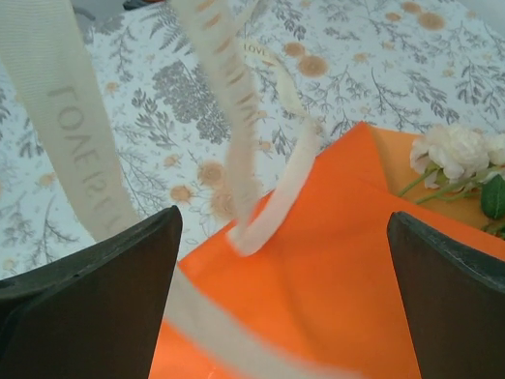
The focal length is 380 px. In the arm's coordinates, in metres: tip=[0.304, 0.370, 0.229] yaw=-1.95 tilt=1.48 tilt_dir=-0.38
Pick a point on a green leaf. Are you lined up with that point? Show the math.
Green leaf: at (496, 196)
Where the gripper would land if lowered straight down: (281, 320)
Offset right in the image ≈ 0.202 m
Offset up in the image ≈ 0.116 m
Image right, in the arm's axes = (cos(yaw), sin(yaw)) = (cos(-1.95), sin(-1.95)) = (-0.370, -0.929)
Image up, in the arm's axes = (-sin(yaw), cos(yaw)) = (0.929, -0.370)
Move = offset right × image right + offset up × image up = 0.202 × (-0.370, -0.929) + 0.116 × (0.929, -0.370) = (0.033, -0.231) m
Target = tip + move = (0.304, 0.370) + (0.033, -0.231) = (0.337, 0.139) m
Length of the move = √(0.033² + (-0.231)²) = 0.233 m
Lined up (within 0.02 m)? 0.233 ≥ 0.02, so no
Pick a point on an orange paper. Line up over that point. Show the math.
Orange paper: at (318, 290)
Where the gripper would land if lowered straight down: (281, 320)
Offset right in the image ≈ 0.029 m
Offset up in the image ≈ 0.022 m
Image right, in the arm's axes = (cos(yaw), sin(yaw)) = (cos(-1.95), sin(-1.95)) = (-0.370, -0.929)
Image up, in the arm's axes = (-sin(yaw), cos(yaw)) = (0.929, -0.370)
Move = offset right × image right + offset up × image up = 0.029 × (-0.370, -0.929) + 0.022 × (0.929, -0.370) = (0.010, -0.035) m
Target = tip + move = (0.304, 0.370) + (0.010, -0.035) = (0.314, 0.335) m
Length of the move = √(0.010² + (-0.035)²) = 0.036 m
Lined up to begin with (within 0.02 m)? 0.036 ≥ 0.02, so no
